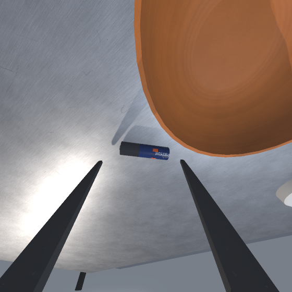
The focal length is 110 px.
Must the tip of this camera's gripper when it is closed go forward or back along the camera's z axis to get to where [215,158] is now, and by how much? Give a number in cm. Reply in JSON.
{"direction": "forward", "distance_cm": 2.3}

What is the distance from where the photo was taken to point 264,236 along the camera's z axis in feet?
1.282

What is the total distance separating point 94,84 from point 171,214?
0.310 meters

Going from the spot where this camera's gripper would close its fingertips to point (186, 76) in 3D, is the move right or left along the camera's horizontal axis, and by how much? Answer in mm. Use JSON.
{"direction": "right", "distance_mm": 46}

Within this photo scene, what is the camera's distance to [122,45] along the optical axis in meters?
0.098

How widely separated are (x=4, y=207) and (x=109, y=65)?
0.370 m

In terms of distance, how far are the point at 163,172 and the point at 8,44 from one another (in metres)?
0.221

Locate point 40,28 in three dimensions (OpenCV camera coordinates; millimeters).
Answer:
(-85, -96, 91)

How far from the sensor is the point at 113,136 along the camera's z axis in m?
0.149

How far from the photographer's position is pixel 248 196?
0.241 meters

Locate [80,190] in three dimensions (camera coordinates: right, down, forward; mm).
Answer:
(-67, 45, 114)

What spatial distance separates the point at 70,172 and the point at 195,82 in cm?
22.0

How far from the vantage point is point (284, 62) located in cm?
10.0

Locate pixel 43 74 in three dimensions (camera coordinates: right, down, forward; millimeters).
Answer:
(-99, -70, 108)

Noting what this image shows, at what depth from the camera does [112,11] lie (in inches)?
3.42

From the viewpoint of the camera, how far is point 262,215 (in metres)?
0.295

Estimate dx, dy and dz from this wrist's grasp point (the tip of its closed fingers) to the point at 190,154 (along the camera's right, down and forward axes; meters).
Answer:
(0.076, -0.007, 0.018)

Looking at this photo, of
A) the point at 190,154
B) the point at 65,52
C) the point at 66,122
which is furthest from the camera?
the point at 190,154

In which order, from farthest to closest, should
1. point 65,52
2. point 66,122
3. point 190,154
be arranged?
point 190,154, point 66,122, point 65,52

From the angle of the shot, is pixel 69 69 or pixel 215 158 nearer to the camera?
pixel 69 69

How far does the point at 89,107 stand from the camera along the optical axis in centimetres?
12.7

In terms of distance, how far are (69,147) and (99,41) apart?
13.0 cm

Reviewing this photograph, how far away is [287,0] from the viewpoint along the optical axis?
0.271 ft

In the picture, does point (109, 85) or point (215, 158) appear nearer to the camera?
point (109, 85)

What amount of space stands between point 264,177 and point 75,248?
60.4 centimetres

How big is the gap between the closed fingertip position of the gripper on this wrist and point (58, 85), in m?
0.123
